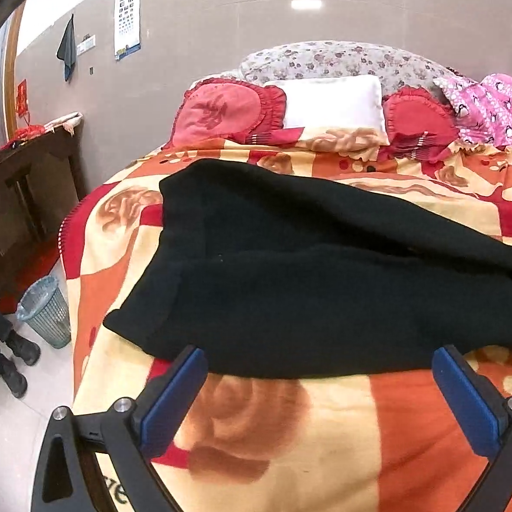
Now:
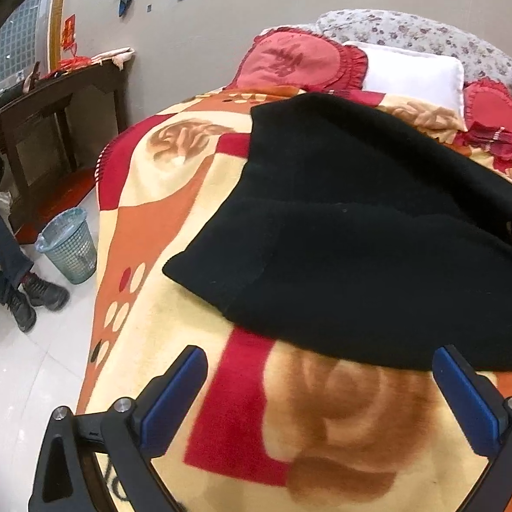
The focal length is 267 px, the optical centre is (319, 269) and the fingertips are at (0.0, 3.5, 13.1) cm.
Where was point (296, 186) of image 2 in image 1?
[199, 244]
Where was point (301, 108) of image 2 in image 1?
[198, 177]
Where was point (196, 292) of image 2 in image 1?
[126, 337]
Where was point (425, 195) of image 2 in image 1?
[310, 229]
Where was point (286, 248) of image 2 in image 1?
[184, 297]
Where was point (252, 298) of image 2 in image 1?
[163, 337]
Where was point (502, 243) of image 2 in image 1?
[383, 257]
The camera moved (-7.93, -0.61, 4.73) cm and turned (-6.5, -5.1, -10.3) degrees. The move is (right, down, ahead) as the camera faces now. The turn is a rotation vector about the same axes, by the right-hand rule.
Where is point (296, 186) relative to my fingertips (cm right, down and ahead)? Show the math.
Same point in image 1: (199, 244)
Lens distortion: too large to triangulate
Depth by eye ≈ 23.0 cm
Right of the camera ≈ -2.0 cm
Down from the camera ≈ -7.4 cm
From the fingertips = (right, down, depth) - fingertips = (-2.0, -7.4, 23.0) - (0.0, 3.5, 13.1) = (-2.0, -10.9, 9.9) cm
Between the fingers? no
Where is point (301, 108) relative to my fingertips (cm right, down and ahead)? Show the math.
Same point in image 1: (198, 177)
Lens distortion: too large to triangulate
Depth by eye ≈ 22.2 cm
Right of the camera ≈ -1.7 cm
Down from the camera ≈ -15.4 cm
From the fingertips = (right, down, depth) - fingertips = (-1.7, -15.4, 22.2) - (0.0, 3.5, 13.1) = (-1.7, -18.9, 9.1) cm
Between the fingers? no
